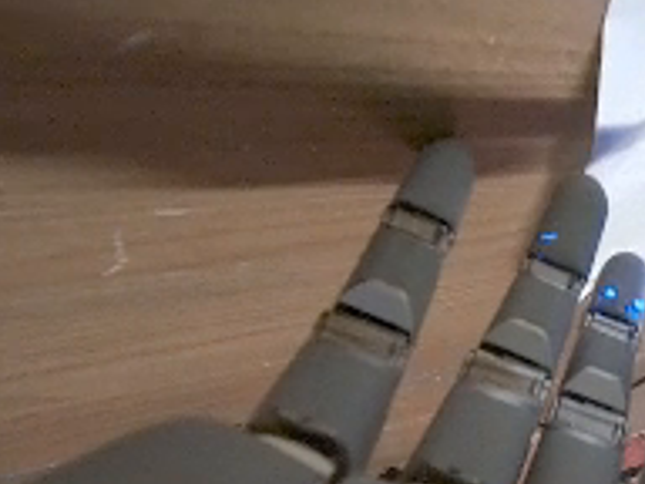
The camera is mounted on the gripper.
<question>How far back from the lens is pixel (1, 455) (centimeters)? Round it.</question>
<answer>roughly 30 cm</answer>
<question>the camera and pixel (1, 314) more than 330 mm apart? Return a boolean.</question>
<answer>false</answer>
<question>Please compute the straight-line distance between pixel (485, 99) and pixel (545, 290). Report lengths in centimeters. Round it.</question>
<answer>roughly 5 cm</answer>
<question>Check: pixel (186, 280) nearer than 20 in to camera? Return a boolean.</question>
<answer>true</answer>
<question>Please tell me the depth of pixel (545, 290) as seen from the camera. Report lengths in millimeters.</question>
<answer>roughly 127 mm</answer>
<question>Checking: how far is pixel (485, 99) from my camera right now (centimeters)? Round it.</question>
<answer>roughly 17 cm</answer>
